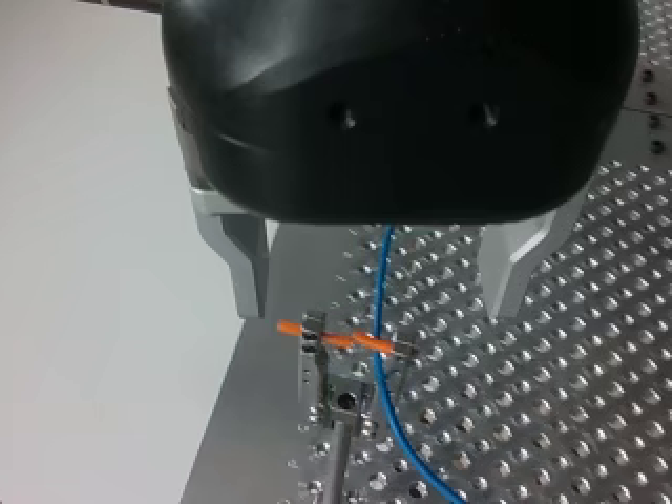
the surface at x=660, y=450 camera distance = 33.4 cm
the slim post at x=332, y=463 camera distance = 24.6 cm
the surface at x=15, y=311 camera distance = 38.6 cm
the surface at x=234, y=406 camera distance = 34.1 cm
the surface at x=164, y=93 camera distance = 52.8 cm
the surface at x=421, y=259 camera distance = 40.6 cm
